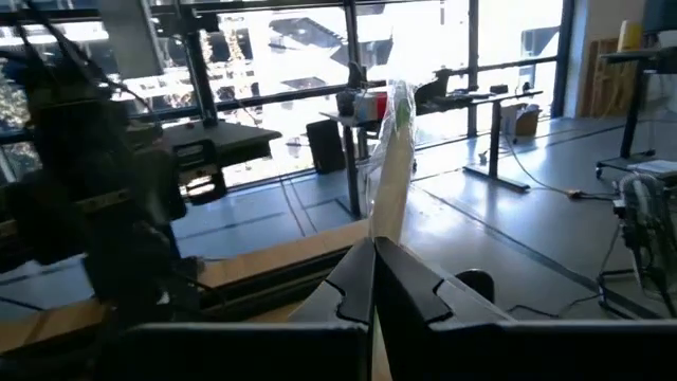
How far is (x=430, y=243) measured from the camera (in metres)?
2.197

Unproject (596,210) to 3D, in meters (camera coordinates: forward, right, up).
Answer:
(2.307, 1.704, -0.137)

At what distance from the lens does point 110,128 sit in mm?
279

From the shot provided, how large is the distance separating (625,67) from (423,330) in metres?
5.658

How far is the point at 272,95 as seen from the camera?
3.389 m

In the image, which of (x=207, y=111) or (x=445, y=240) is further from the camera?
(x=445, y=240)

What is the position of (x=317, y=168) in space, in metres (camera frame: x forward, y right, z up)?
(3.501, -0.273, 0.215)

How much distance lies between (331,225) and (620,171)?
2302 millimetres

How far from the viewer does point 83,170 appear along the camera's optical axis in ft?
0.870

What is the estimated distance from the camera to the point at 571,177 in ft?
9.313

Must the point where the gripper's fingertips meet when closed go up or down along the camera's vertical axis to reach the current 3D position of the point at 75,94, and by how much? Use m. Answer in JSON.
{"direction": "up", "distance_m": 0.101}

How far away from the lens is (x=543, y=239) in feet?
6.821

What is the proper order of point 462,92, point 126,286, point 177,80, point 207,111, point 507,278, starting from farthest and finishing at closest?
point 177,80 → point 462,92 → point 507,278 → point 207,111 → point 126,286

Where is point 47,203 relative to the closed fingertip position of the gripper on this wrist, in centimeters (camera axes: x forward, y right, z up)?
(12.6, -21.7, 0.9)

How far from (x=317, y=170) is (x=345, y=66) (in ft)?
3.629

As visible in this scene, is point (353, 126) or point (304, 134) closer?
point (353, 126)

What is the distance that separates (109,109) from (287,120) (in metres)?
3.322

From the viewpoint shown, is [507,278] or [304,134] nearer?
[507,278]

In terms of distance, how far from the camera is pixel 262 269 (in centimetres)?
56.4

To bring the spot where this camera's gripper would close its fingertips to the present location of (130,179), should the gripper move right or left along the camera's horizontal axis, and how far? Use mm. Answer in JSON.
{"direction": "left", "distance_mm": 187}

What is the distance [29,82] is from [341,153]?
3.183m

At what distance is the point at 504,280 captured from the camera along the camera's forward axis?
178.5 cm

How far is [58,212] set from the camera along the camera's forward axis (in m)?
0.241

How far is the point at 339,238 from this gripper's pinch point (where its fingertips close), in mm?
526

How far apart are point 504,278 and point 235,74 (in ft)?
9.301

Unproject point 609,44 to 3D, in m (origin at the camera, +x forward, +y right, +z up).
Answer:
(4.135, 3.224, 1.764)

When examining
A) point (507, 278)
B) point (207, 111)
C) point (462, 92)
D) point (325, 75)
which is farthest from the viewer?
point (325, 75)
